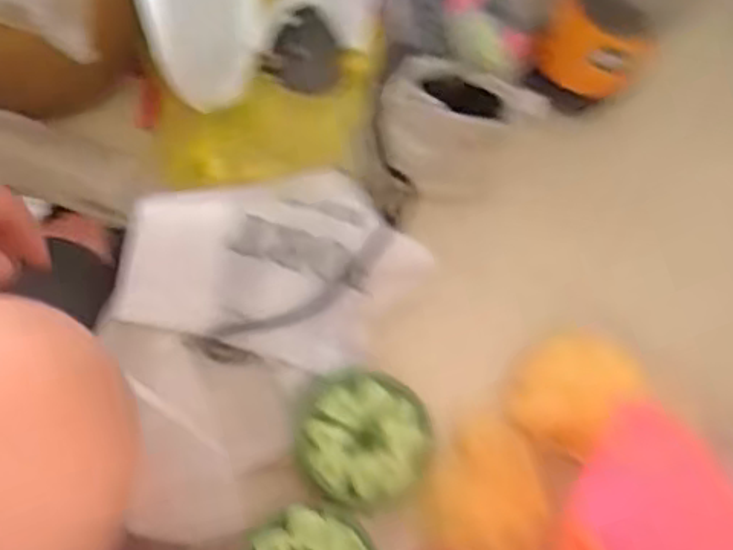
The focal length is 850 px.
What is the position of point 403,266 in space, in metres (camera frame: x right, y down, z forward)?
(0.030, -0.007, 0.712)

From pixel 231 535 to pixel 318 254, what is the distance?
0.227 m

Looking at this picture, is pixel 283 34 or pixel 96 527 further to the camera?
pixel 283 34

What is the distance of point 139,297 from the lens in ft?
2.177

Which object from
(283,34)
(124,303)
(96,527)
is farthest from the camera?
(283,34)

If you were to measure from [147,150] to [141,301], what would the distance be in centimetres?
13.2

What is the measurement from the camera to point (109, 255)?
2.306 feet

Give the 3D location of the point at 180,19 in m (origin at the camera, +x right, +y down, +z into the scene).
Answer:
(-0.149, -0.206, 0.671)

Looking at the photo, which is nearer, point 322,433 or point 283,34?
point 322,433

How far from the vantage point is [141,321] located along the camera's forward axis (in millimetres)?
673

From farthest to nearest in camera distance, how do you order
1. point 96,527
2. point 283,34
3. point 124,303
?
1. point 283,34
2. point 124,303
3. point 96,527

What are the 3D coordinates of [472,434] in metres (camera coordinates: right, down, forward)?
(0.086, 0.131, 0.725)

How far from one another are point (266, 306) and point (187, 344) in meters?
0.073

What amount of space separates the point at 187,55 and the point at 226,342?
0.785ft

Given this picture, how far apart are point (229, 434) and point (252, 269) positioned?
13.5 centimetres

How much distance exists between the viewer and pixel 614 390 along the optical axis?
68.9 centimetres

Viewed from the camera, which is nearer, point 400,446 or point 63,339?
point 63,339

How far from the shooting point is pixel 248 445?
68.7 centimetres

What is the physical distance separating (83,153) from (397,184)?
27.2cm

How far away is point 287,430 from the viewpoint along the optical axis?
2.277 feet

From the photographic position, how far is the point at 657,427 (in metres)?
0.616

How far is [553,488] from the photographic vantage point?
2.292 ft

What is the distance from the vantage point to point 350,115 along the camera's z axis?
703 millimetres
